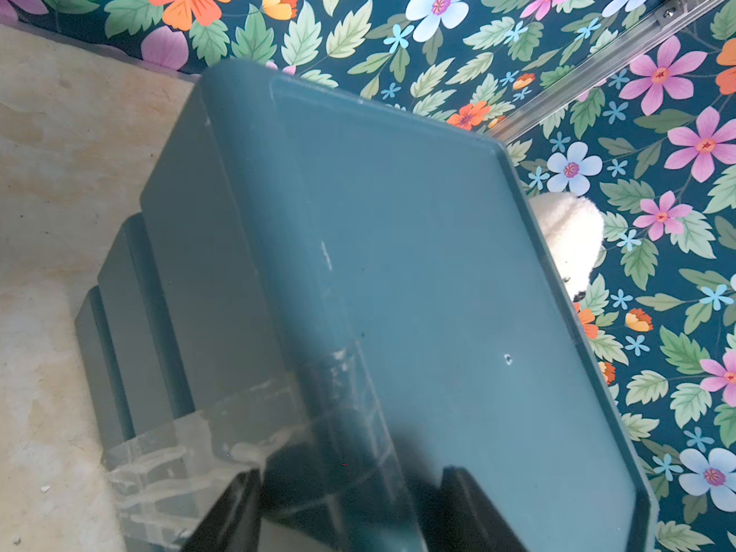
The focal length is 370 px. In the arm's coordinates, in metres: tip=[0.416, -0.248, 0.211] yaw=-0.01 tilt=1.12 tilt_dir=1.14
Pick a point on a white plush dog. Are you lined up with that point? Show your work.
White plush dog: pixel (567, 215)
Where the gripper would land, going straight down: (356, 489)
Gap right in the picture ≈ 0.324 m
Gap up in the picture ≈ 0.256 m
Picture right, in the arm's axes = (cos(yaw), sin(yaw)) = (cos(-0.01), sin(-0.01)) = (1.000, -0.010)
Picture up, in the arm's axes = (-sin(yaw), cos(yaw)) = (0.010, 1.000)
Move = gap right × picture right + gap up × picture up = 0.324 × (1.000, -0.010) + 0.256 × (0.010, 1.000) = (0.327, 0.253) m
Goal = tip + move = (0.416, -0.248) + (0.327, 0.253) = (0.743, 0.005) m
Distance to move = √(0.327² + 0.253²) = 0.413 m
Lined up (within 0.02 m)? 0.413 ≥ 0.02, so no
